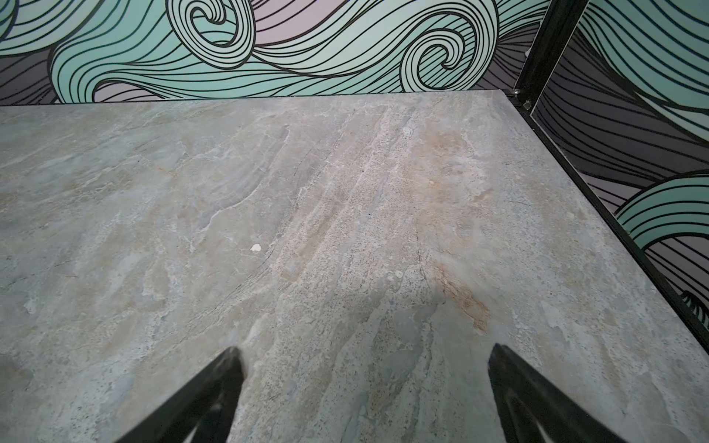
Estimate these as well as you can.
Tell me how much more distant pixel (163, 193) is than pixel (516, 398). I need it in mm. Answer in JSON. Answer: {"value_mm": 179}
distance from pixel (271, 304) to pixel (239, 26) in mm? Answer in JSON. Answer: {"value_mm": 372}
How far is it from pixel (163, 193) over to pixel (218, 423) in mm? Answer in JSON. Answer: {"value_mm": 253}
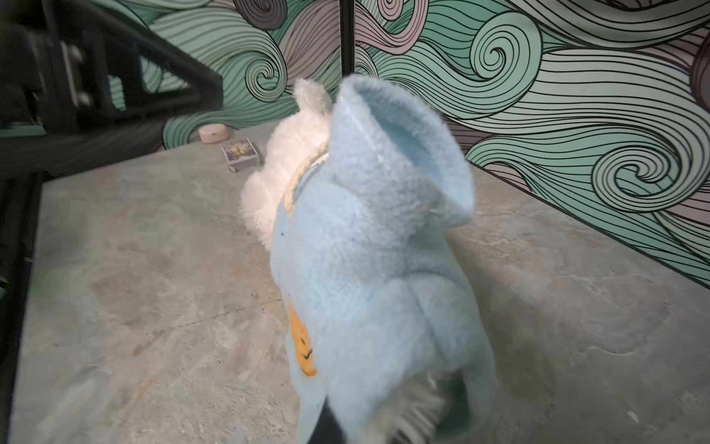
Tell me how much more distant pixel (622, 246) is than pixel (377, 191). I need it in mm. Answer in JSON. Answer: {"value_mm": 335}
distance from pixel (622, 246) to pixel (232, 332) in mm? Answer in JSON. Answer: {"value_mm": 577}
How far is it from pixel (632, 258) over to pixel (377, 191) in mm? Answer in JSON. Answer: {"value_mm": 517}
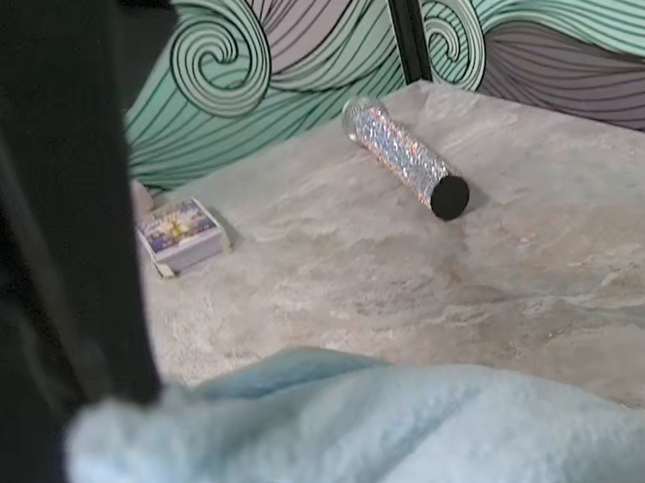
distance from pixel (253, 185) to pixel (624, 332) in mm? Answer in JSON. Answer: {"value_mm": 437}
How far is it from pixel (588, 252) over to pixel (521, 341) in mm? Answer in JSON. Answer: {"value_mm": 103}
